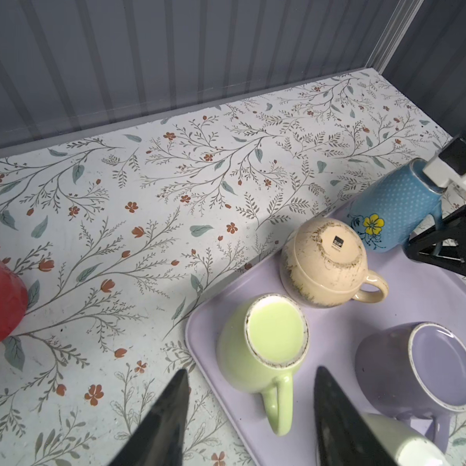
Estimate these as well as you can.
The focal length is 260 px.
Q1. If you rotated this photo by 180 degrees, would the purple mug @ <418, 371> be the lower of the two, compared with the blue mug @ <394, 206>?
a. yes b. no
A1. b

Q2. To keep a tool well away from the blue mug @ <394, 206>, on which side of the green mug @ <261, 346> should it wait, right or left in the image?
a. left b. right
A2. a

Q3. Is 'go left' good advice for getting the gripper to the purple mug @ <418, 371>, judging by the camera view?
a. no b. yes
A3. a

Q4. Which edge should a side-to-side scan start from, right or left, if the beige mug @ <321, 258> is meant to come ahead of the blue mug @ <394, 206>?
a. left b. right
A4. a

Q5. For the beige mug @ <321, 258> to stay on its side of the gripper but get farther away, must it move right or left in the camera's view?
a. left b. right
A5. b

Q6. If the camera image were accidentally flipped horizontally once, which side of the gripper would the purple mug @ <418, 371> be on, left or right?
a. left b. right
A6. a

